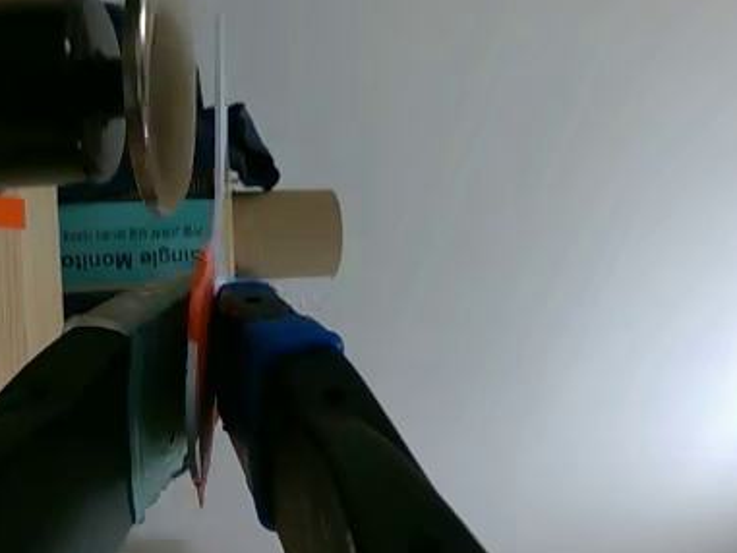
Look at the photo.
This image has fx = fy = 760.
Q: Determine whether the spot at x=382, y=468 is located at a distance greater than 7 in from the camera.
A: Nope.
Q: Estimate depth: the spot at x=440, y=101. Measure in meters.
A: 1.150 m.
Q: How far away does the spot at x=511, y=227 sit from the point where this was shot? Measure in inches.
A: 52.8 in.
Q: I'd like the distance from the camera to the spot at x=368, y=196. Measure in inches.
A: 50.0 in.
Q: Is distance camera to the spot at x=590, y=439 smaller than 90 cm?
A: Nope.
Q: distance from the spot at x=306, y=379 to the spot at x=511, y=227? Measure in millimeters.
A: 1274 mm.
